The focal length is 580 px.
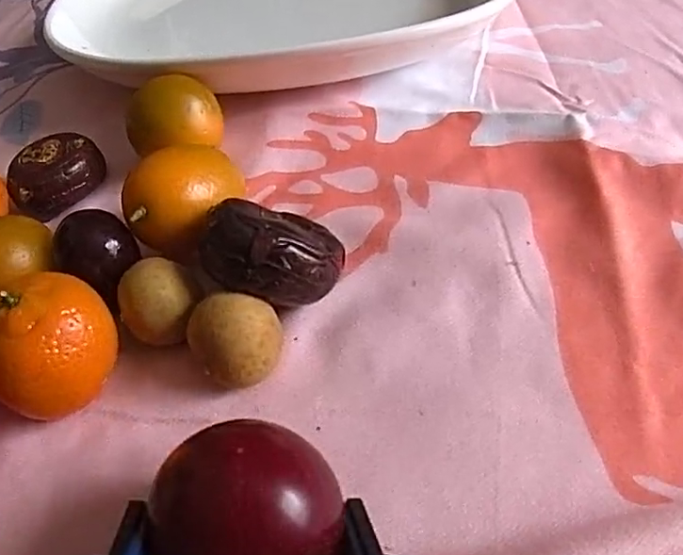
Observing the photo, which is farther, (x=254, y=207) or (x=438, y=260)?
(x=438, y=260)

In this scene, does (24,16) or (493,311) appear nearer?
(493,311)

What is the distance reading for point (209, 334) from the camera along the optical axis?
143mm

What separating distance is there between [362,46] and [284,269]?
0.106 meters

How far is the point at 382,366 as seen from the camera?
15.5 cm

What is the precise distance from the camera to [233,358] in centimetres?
14.2

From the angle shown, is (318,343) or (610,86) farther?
(610,86)

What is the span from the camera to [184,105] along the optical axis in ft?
0.655

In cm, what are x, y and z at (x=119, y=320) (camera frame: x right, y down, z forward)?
(-6.7, 1.2, 16.7)

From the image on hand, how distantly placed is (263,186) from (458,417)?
0.110 m

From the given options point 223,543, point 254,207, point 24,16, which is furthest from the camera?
point 24,16

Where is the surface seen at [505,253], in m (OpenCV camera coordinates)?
(0.052, -0.009, 0.178)

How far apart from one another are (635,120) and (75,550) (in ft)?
0.852

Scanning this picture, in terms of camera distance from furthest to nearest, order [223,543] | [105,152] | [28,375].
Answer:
[105,152]
[28,375]
[223,543]

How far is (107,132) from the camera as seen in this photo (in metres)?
0.241

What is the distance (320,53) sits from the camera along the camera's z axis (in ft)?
0.671

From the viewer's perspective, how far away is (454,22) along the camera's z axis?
0.704 ft

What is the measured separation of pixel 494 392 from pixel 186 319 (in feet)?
0.279

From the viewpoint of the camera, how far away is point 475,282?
172 millimetres

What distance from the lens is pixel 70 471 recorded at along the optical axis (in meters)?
0.136

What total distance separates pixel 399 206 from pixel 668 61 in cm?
19.6

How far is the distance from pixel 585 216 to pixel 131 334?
15.3 centimetres

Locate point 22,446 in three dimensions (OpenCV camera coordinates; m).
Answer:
(-0.090, 0.046, 0.141)
